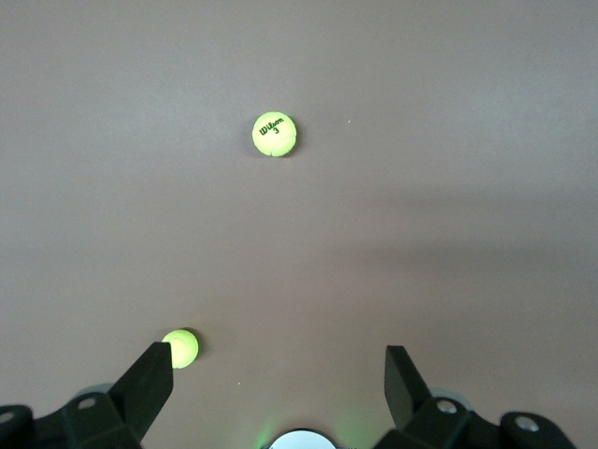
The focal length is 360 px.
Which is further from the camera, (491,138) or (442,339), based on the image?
(442,339)

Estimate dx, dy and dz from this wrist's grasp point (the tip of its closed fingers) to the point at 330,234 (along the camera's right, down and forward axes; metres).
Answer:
(0.060, -0.052, 0.472)

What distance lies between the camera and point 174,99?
600 millimetres

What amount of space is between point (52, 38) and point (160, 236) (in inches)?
14.31

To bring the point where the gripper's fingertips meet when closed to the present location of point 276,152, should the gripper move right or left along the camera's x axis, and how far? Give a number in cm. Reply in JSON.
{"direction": "left", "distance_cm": 3.0}

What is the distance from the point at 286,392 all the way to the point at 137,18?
70.9 centimetres

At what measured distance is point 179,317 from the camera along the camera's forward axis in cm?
68.1

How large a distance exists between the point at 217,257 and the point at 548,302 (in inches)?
23.65

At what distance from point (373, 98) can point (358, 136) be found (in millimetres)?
63

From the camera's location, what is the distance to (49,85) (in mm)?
603

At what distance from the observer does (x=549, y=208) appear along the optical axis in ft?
2.01

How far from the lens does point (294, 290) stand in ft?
2.17

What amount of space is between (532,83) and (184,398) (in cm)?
84.2

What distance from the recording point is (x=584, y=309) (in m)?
0.65

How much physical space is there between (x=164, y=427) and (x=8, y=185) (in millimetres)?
548

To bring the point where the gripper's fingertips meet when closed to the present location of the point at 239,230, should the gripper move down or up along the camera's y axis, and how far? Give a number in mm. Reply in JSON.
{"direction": "up", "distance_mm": 59}

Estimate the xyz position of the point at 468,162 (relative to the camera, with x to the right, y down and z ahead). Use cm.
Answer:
(27.8, -11.0, 60.1)

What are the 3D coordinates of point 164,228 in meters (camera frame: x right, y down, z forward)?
(-0.245, 0.000, 0.647)

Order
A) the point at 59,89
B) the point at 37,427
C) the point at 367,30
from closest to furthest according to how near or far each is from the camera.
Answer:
1. the point at 37,427
2. the point at 367,30
3. the point at 59,89

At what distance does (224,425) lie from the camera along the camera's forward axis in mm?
727

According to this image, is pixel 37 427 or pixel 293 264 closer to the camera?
pixel 37 427

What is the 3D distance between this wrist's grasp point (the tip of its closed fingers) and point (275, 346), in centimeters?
54.7

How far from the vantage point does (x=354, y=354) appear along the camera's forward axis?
2.238 ft

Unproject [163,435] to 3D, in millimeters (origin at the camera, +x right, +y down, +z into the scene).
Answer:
(-286, 426, 739)

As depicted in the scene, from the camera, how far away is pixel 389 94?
0.58m

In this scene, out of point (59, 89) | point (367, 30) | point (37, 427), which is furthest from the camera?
point (59, 89)

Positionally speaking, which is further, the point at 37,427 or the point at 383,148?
the point at 383,148
